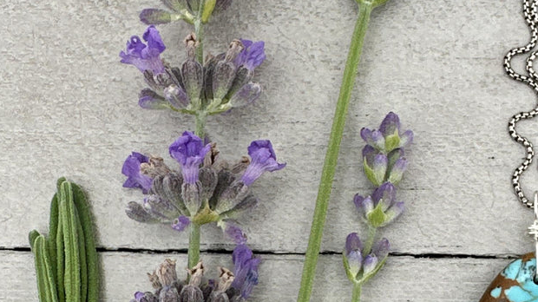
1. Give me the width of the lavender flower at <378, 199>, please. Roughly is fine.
7 mm.
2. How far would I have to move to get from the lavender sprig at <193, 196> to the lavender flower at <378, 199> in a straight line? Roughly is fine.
30 mm.
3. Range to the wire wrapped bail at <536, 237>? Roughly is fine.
208 mm.
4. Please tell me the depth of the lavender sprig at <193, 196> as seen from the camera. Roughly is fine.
195 mm.
